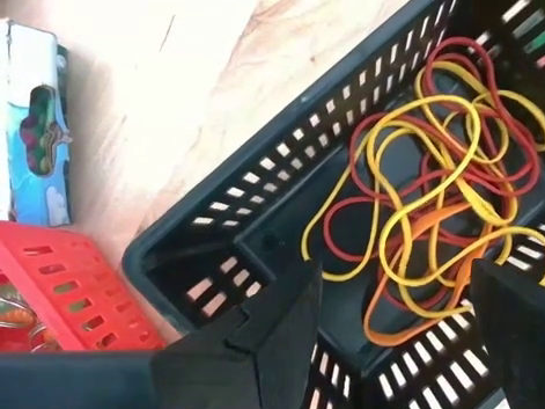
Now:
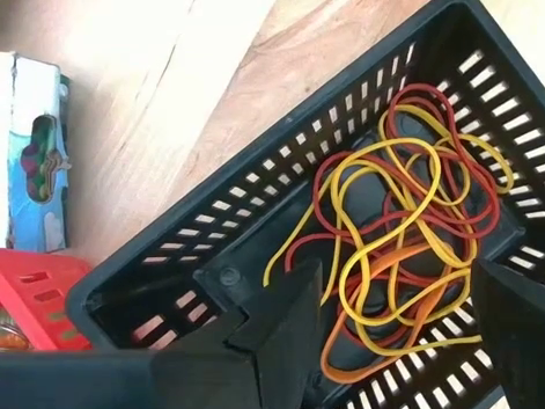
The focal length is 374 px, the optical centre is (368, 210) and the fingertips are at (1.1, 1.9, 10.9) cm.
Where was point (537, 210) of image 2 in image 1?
out of view
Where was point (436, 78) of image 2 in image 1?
[476, 30]
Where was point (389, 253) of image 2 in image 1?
[429, 213]
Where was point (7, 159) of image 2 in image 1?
[6, 130]
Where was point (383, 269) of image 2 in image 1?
[424, 229]
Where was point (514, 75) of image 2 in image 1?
out of view
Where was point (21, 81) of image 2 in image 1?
[16, 49]
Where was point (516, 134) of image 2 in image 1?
out of view
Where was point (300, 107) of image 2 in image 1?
[325, 76]
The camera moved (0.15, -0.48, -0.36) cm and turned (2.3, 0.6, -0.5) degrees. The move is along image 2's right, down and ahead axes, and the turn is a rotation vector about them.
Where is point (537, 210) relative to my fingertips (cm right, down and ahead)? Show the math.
Same point in image 1: out of view, so can't triangulate
Depth ≈ 16.7 cm
Right of the camera = (x - centre x) × depth / focal length = (537 - 368) × 16.7 / 374 = 7.5 cm
Down from the camera = (y - centre y) × depth / focal length = (210 - 210) × 16.7 / 374 = 0.0 cm
Offset = (right, down, depth) - fingertips = (7.5, 0.0, 16.7) - (1.1, 1.9, 10.9) = (6.4, -1.9, 5.8) cm
Between the fingers? no
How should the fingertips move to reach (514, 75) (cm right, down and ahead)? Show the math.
Same point in image 1: out of view, so can't triangulate
Depth ≈ 13.1 cm
Right of the camera = (x - centre x) × depth / focal length = (514 - 368) × 13.1 / 374 = 5.1 cm
Down from the camera = (y - centre y) × depth / focal length = (75 - 210) × 13.1 / 374 = -4.7 cm
Offset = (right, down, depth) - fingertips = (5.1, -4.7, 13.1) - (1.1, 1.9, 10.9) = (4.0, -6.6, 2.2) cm
Between the fingers? no
